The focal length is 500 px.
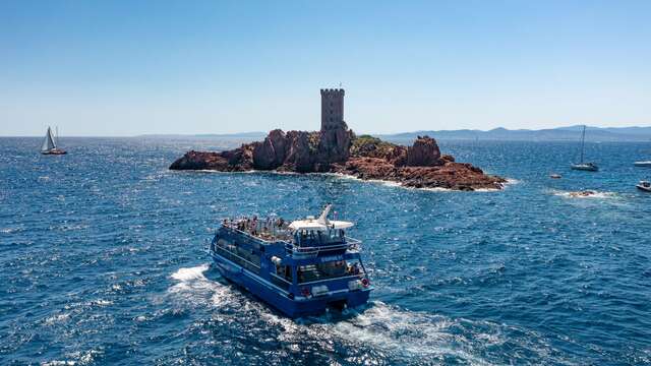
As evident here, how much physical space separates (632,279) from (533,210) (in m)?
32.4

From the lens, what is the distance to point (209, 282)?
4200cm

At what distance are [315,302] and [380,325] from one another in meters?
4.51

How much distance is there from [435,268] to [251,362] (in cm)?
2177

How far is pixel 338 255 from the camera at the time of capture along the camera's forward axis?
1388 inches

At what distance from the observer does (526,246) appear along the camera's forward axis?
172ft

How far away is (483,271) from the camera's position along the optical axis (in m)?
43.2

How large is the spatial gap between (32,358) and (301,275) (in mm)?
16742

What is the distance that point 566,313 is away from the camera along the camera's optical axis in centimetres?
3444

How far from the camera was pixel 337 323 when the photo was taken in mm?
32625

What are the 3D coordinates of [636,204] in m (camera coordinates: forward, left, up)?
(78.81, -49.16, -3.46)

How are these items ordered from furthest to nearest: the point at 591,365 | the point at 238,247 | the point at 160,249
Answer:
the point at 160,249, the point at 238,247, the point at 591,365

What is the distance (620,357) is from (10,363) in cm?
3411

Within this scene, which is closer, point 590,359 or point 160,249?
point 590,359

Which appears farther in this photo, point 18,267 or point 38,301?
point 18,267

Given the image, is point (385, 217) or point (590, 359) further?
point (385, 217)

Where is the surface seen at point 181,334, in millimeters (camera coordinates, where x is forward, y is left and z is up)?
(31438, 9082, -9596)

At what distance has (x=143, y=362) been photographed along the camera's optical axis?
28.0 metres

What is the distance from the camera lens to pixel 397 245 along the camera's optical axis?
5272 cm

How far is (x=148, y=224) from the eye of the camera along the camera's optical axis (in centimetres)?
6359

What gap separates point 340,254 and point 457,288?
10.6 metres

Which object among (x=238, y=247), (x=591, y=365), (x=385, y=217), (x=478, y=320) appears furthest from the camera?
(x=385, y=217)

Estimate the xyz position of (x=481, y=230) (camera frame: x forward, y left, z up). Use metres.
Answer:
(60.06, -18.82, -5.70)
